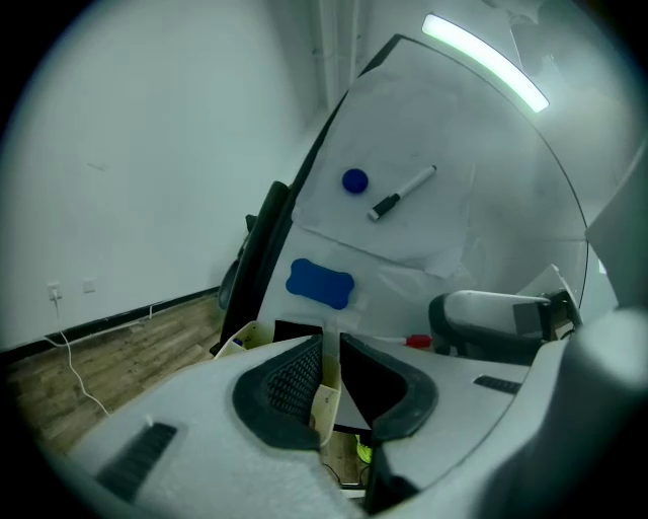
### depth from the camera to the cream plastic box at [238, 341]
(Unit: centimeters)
~13.9 centimeters.

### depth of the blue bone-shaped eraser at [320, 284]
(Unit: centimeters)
~16.3 centimeters.

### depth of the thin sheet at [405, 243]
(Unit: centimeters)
~16.2 centimeters.

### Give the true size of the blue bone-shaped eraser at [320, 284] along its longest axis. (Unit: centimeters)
~6.8 centimeters.

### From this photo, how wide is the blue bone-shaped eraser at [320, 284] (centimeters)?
~3.8 centimeters.

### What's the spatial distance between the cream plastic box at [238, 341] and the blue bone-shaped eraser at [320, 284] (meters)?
~0.109 meters.

